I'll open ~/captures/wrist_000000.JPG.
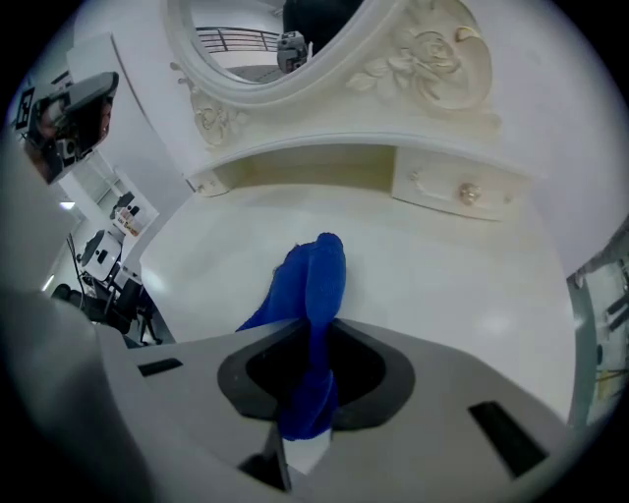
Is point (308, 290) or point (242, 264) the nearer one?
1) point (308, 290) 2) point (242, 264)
1
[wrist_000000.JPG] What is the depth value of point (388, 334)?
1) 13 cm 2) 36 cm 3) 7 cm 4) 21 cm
3
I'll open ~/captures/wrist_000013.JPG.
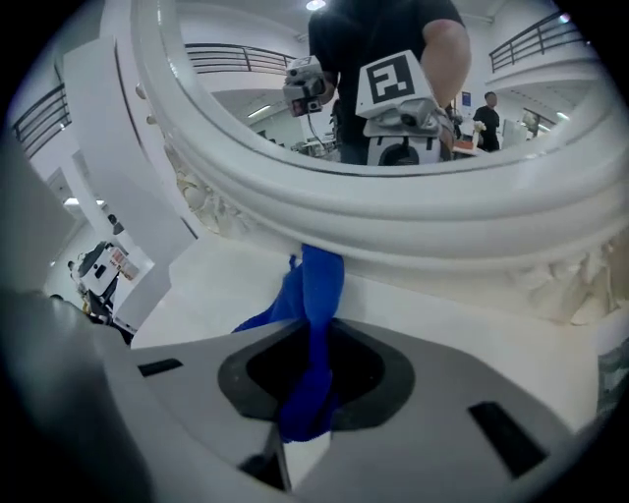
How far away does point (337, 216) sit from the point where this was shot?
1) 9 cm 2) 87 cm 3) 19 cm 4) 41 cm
1
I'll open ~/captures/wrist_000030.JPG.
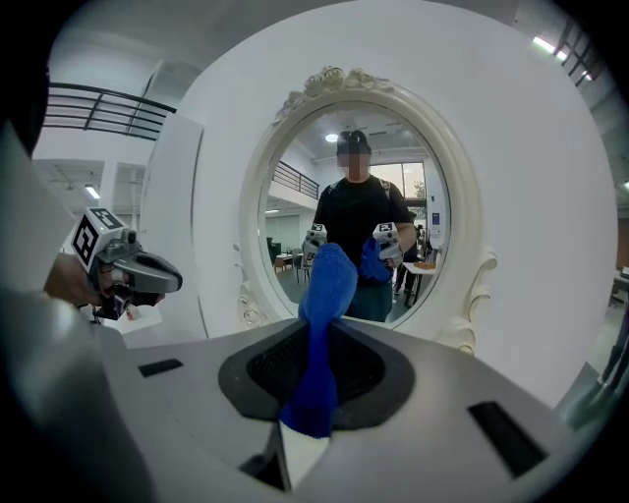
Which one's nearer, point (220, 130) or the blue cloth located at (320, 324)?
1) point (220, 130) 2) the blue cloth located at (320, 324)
2
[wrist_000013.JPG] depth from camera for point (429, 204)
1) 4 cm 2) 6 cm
2
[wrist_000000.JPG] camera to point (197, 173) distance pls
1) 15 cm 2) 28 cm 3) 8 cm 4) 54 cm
2
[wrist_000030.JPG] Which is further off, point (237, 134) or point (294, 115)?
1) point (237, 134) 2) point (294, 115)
1
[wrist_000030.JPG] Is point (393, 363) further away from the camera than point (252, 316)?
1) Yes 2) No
2
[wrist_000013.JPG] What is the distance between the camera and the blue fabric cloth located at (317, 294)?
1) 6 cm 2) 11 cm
2
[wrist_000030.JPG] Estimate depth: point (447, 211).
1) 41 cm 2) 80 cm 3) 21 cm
3
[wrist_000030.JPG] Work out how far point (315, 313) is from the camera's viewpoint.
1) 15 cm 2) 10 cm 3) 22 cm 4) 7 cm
2
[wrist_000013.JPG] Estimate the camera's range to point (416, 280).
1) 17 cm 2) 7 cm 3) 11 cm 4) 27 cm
3
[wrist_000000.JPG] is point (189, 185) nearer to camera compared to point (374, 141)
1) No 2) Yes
1
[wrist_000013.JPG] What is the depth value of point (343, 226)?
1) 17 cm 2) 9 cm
2
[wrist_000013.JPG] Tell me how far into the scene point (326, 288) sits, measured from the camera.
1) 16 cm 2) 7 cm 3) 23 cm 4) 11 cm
4
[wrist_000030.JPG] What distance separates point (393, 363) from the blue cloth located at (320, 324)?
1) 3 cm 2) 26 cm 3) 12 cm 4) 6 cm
4
